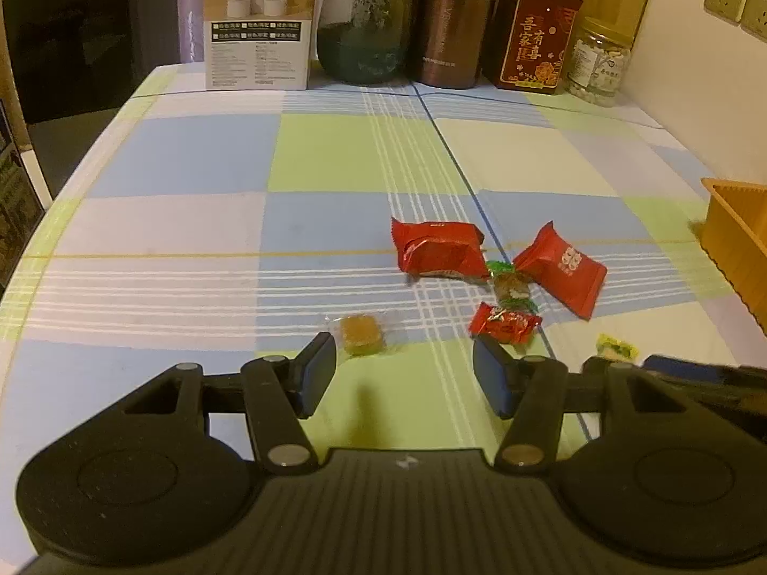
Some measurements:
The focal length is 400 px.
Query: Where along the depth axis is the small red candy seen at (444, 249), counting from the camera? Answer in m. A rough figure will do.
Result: 0.26 m
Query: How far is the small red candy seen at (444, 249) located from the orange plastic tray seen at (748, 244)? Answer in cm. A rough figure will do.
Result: 29 cm
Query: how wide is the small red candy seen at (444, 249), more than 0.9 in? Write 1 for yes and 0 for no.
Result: 1
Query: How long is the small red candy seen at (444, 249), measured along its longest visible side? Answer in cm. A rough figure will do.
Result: 5 cm
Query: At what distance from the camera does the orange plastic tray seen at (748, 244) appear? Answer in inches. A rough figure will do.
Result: 11 in
